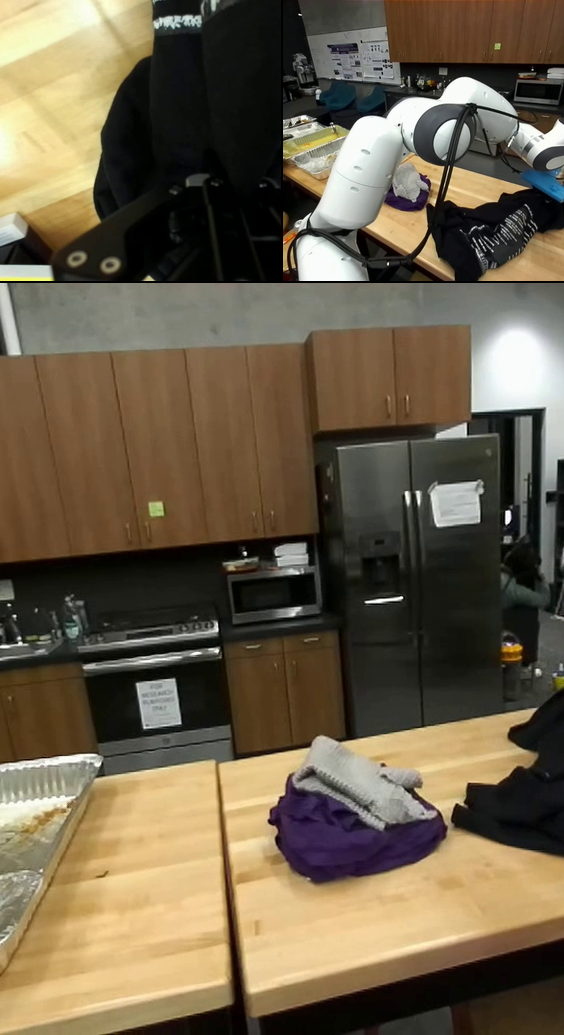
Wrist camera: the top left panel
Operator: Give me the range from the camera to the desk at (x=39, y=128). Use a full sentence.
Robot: The desk at (x=39, y=128) sits 27.2 cm from the camera.
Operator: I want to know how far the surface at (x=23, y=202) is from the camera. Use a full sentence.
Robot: The z-distance from the camera to the surface at (x=23, y=202) is 30.9 cm.
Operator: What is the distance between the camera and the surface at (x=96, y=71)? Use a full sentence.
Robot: Along the camera's viewing axis, the surface at (x=96, y=71) is 24.7 cm out.
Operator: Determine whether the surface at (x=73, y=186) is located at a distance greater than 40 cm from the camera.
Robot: No
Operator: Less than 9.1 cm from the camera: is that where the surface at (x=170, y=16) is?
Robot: No
